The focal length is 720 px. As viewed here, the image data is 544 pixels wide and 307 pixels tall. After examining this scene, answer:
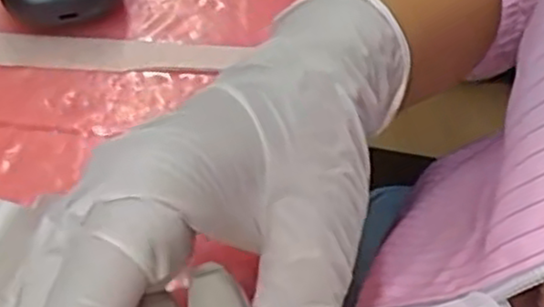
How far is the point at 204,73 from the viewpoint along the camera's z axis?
0.322 m

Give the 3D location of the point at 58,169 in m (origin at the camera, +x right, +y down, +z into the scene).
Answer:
(-0.086, 0.007, 0.287)

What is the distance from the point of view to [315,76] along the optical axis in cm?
20.8

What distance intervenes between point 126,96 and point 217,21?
0.063 m

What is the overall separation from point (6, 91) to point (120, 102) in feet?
0.165

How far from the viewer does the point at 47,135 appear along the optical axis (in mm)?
296

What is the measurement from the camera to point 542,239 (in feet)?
0.569

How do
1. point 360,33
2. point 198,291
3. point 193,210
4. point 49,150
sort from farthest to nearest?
point 49,150 → point 360,33 → point 198,291 → point 193,210

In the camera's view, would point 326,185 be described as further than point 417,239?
No

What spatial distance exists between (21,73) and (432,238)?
191 mm

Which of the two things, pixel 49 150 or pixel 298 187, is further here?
pixel 49 150

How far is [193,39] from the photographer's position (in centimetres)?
33.2

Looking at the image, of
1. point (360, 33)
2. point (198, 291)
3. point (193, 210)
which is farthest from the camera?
point (360, 33)

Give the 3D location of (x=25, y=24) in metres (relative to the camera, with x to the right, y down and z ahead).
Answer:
(-0.112, -0.059, 0.319)

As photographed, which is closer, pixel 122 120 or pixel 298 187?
pixel 298 187

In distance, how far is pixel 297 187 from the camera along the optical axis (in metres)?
0.182

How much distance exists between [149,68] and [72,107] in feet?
0.128

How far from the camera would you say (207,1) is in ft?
1.138

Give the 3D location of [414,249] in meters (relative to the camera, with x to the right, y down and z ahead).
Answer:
(0.047, 0.032, 0.242)

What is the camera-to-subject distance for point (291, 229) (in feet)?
0.581

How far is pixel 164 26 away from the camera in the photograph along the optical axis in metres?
0.335

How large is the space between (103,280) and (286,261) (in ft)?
0.141

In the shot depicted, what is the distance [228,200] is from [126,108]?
141 mm
